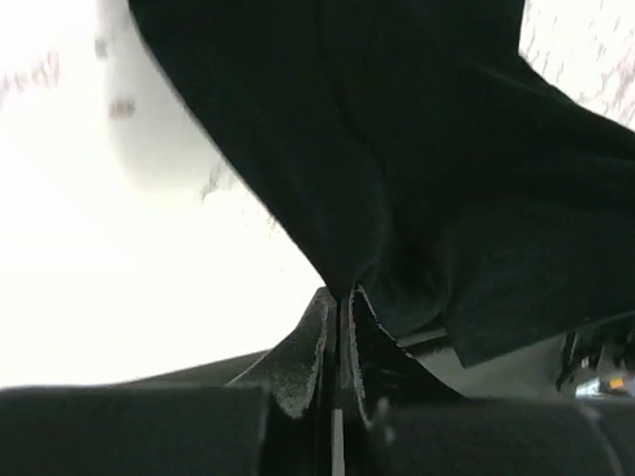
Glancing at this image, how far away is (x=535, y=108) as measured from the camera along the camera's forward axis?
0.22 metres

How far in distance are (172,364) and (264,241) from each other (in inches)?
3.26

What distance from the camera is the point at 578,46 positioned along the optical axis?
330 millimetres

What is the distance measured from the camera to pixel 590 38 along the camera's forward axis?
332 millimetres

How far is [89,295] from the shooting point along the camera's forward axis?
245mm

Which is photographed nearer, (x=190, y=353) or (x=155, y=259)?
(x=155, y=259)

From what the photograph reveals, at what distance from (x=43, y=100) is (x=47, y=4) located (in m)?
0.04

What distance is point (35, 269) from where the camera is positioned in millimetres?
230

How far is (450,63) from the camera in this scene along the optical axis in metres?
0.25

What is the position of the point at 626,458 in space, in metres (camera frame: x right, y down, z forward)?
(0.019, 0.014, 0.030)

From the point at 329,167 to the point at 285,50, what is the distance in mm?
57

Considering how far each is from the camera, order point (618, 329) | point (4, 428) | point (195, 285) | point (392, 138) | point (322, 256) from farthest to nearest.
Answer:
point (618, 329) > point (195, 285) > point (392, 138) > point (322, 256) > point (4, 428)

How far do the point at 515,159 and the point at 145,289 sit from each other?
0.615ft

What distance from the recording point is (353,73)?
24.0 cm

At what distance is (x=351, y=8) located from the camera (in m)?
0.24

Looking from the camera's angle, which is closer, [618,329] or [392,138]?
[392,138]

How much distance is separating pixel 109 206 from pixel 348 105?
118mm

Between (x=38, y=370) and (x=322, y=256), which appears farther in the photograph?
(x=38, y=370)

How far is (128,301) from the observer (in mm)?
254

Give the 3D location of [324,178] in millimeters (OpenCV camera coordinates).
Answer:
(3, -26, 225)

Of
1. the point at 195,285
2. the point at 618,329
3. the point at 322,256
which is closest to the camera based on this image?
the point at 322,256

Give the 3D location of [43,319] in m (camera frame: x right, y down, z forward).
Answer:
(-0.125, 0.037, 0.239)

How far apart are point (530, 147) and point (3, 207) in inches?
8.96
